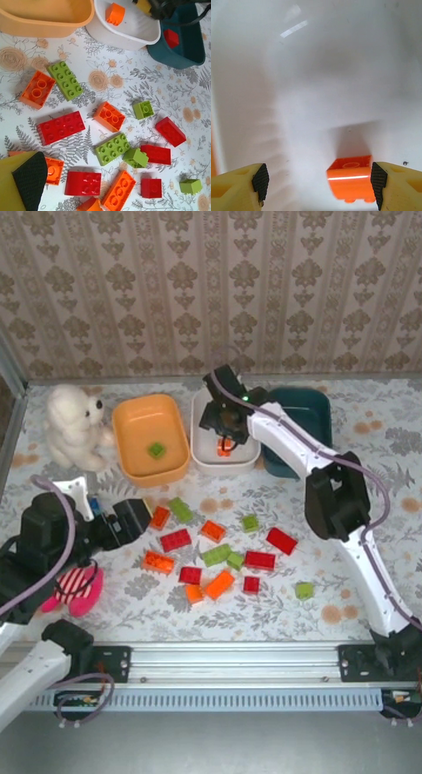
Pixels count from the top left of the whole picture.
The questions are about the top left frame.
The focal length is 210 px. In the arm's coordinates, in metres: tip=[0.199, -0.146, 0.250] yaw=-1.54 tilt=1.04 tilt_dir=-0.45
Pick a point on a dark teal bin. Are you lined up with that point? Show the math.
Dark teal bin: pixel (182, 57)
Going straight down, the gripper lands at: (20, 171)
Gap right in the picture ~ 0.276 m
Gap up in the picture ~ 0.238 m
Picture right, in the arm's axes = (cos(yaw), sin(yaw)) = (cos(-1.54), sin(-1.54)) = (0.031, -1.000)
Picture up, in the arm's axes = (-sin(yaw), cos(yaw)) = (1.000, 0.031)
Move = gap right * picture right + gap up * picture up = 0.276 * (0.031, -1.000) + 0.238 * (1.000, 0.031) = (0.247, -0.269) m
Goal = tip + move = (0.199, -0.146) + (0.247, -0.269) = (0.446, -0.415) m
Length of the move = sqrt(0.247**2 + (-0.269)**2) = 0.365 m
Lined up (within 0.02 m)? 0.365 >= 0.02, so no
